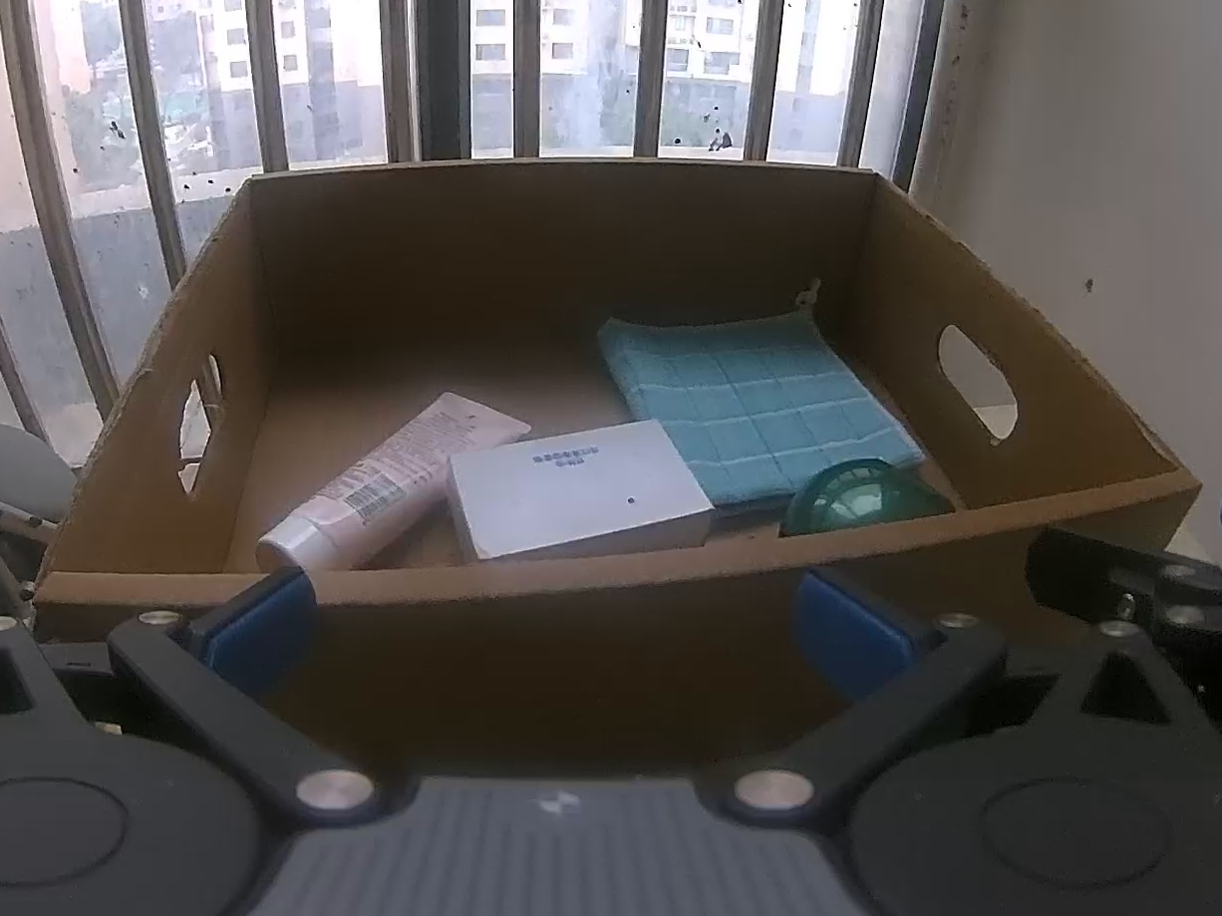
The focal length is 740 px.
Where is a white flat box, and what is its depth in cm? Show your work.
Pixel: (575, 503)
Edge pixels: (450, 507), (697, 480)
Apparent span = √((697 - 450)² + (507 - 480)²) = 248 px
Actual span ≈ 11.8 cm
Distance = focal length · actual span / apparent span = 740 · 11.8 / 248 = 35.2 cm
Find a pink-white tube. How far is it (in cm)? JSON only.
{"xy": [391, 483], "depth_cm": 36.3}
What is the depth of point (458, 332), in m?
0.49
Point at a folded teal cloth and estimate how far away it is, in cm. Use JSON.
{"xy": [755, 404], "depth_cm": 42.9}
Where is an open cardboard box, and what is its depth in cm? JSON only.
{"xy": [630, 618], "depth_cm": 19.4}
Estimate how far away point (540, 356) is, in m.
0.49
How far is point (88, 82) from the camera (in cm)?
62.6
